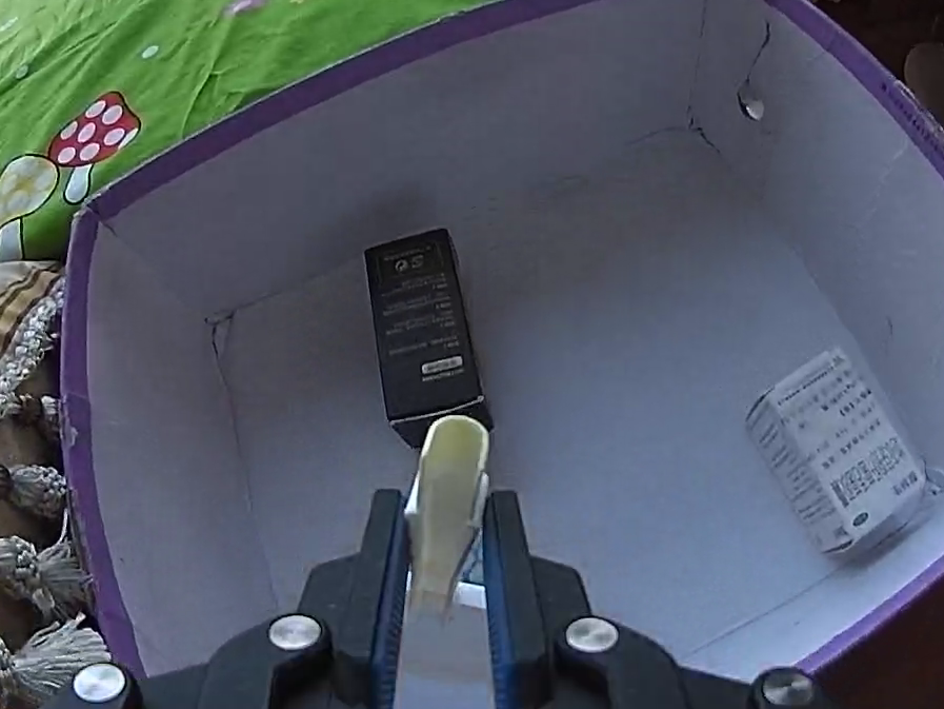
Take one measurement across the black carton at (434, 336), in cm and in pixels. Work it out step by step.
Real span ≈ 3.8 cm
Opposite edges: (377, 348), (470, 329)
Span in the image = sqrt((470 - 377)^2 + (348 - 329)^2) = 95 px
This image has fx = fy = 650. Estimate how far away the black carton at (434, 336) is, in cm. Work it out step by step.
Distance = focal length * real span / span in the image = 650 * 3.8 / 95 = 26.0 cm
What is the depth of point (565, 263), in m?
0.306
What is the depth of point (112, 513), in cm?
18.5
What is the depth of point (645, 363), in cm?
27.7
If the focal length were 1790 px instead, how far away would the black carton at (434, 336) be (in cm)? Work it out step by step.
Distance = focal length * real span / span in the image = 1790 * 3.8 / 95 = 71.6 cm
